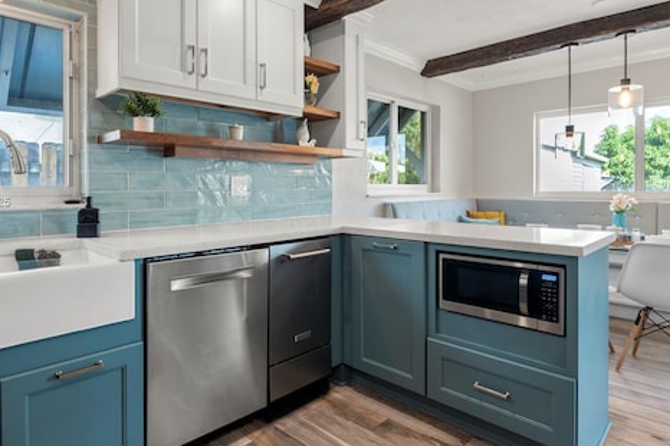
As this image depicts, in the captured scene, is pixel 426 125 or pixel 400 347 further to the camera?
pixel 426 125

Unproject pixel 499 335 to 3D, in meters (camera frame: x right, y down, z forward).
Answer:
(0.70, 0.48, 1.98)

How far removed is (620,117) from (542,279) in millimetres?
3823

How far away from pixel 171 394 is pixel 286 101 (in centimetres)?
173

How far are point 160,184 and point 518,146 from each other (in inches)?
175

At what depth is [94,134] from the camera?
1.98 meters

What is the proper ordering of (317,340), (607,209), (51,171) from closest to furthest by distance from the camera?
(51,171), (317,340), (607,209)

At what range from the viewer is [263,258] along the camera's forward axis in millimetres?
1999

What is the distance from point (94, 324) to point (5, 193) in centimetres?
91

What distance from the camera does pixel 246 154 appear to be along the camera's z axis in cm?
258

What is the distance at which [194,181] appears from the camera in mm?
2409

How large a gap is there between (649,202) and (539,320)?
134 inches

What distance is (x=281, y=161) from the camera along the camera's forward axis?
9.49ft

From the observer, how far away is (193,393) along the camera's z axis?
178cm

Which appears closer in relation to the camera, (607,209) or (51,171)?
(51,171)

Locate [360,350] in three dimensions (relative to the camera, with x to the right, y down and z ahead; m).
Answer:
(0.13, 0.71, 2.47)

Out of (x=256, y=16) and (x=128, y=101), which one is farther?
(x=256, y=16)

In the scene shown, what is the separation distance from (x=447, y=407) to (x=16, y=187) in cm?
233

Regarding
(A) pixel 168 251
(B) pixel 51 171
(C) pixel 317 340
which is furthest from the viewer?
(C) pixel 317 340

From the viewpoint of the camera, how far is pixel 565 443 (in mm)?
1822

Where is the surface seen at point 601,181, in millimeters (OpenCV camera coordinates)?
(2809, -454, 4925)

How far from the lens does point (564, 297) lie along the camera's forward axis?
1808mm

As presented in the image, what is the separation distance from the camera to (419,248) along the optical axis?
2174mm
